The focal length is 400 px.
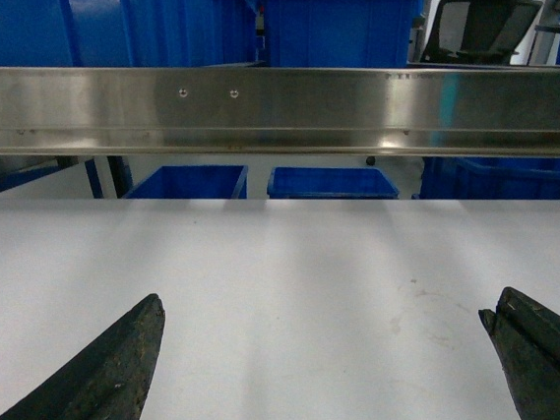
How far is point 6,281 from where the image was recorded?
0.410 m

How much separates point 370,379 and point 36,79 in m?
0.456

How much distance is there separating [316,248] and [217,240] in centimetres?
11.7

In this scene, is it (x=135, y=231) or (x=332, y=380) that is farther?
(x=135, y=231)

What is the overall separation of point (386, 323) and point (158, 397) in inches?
7.71

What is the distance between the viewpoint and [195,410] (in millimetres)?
277

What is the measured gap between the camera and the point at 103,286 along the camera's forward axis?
40.0cm

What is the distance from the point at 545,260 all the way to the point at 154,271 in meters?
0.428

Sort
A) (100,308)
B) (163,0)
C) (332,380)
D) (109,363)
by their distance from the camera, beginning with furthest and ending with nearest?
(163,0) → (100,308) → (332,380) → (109,363)

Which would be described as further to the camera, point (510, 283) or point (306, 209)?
point (306, 209)

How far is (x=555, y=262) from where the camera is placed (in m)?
0.426

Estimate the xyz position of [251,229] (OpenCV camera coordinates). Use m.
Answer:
(-0.035, 0.025, 0.489)

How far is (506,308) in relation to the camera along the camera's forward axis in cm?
9.6

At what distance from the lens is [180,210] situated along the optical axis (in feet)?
1.738

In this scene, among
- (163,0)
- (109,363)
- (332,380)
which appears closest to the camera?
(109,363)

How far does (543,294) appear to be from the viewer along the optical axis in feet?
1.241

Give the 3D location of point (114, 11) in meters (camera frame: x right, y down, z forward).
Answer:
(-0.175, -0.212, 0.432)

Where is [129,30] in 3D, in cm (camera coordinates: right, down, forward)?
(-16.3, -19.4, 43.9)

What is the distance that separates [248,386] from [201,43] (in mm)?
539

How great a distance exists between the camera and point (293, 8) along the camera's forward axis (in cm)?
89.1

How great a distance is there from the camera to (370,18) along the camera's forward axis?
89.8 centimetres

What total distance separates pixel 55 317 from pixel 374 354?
0.285 m

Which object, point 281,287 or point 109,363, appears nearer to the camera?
point 109,363
